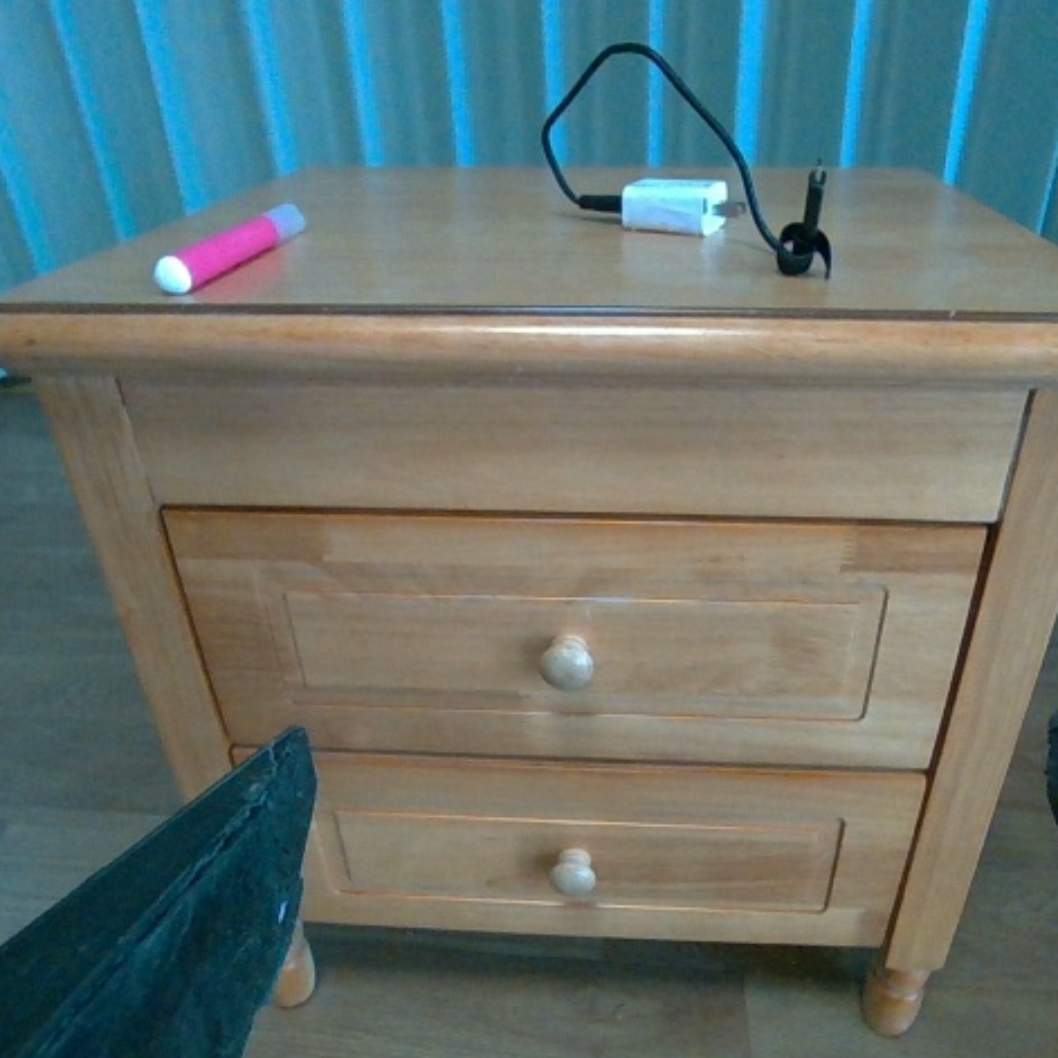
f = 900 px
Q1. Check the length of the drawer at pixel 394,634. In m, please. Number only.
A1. 0.366

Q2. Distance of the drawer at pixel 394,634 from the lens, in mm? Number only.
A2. 431

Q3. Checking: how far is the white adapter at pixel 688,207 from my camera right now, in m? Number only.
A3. 0.449

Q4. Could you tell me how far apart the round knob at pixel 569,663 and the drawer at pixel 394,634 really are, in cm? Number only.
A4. 8.8

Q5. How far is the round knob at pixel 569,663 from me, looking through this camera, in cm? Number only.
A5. 41.3

